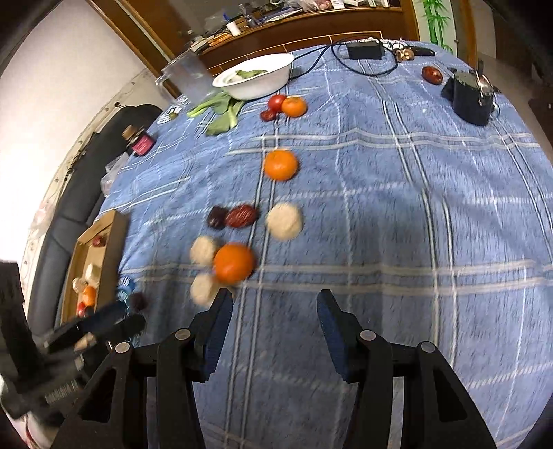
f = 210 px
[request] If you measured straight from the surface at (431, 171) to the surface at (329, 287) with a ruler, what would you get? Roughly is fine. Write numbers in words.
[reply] fourteen centimetres
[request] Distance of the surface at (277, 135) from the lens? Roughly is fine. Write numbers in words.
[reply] twenty-two centimetres
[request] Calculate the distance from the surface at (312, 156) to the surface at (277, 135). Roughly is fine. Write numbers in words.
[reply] five centimetres
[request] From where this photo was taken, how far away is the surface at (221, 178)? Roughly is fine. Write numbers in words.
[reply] twenty-five centimetres
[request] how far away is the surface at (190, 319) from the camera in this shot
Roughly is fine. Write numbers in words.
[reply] eighteen centimetres
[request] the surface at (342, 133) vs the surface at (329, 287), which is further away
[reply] the surface at (342, 133)
